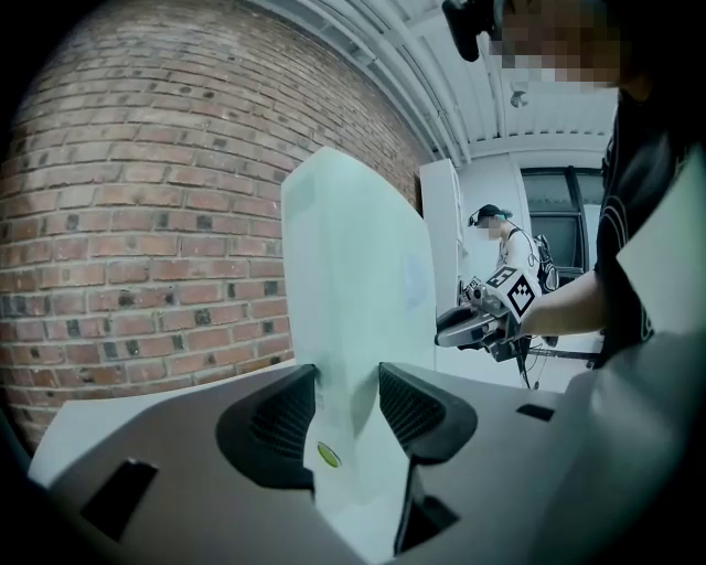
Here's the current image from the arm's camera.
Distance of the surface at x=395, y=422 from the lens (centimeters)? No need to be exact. About 9 cm
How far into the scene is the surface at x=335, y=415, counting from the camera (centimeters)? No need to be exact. About 10 cm
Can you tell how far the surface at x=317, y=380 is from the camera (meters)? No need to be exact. About 0.11 m
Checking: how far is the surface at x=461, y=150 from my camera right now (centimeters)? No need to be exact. About 152 cm
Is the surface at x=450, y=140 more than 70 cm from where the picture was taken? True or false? True
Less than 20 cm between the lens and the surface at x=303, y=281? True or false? True
